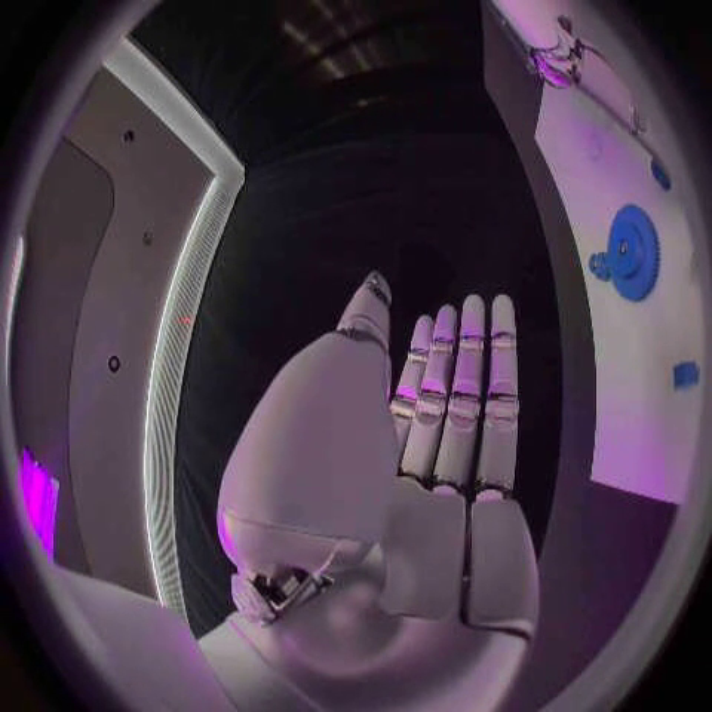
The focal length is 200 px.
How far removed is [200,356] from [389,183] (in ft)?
3.50

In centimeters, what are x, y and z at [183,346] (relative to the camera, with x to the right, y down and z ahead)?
(-97.3, -4.4, 87.0)

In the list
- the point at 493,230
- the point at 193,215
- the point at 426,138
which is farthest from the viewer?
the point at 193,215

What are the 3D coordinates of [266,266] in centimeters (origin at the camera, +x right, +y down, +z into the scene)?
(-39.5, -31.1, 78.4)

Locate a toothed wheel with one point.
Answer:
(634, 252)

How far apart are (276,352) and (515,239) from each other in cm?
84.1

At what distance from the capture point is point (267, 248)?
0.81 m

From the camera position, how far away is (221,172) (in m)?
1.00

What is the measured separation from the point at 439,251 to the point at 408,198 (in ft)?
0.74

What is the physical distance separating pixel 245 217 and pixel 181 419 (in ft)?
3.20

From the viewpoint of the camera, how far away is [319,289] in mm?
656

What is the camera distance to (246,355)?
70.6cm

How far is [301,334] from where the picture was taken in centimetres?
63.9

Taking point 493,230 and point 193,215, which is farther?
point 193,215

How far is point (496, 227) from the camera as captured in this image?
0.50 m

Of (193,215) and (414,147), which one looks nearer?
(414,147)

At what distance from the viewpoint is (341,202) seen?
72.5 cm

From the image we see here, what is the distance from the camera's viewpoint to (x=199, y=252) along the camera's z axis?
36.97 inches
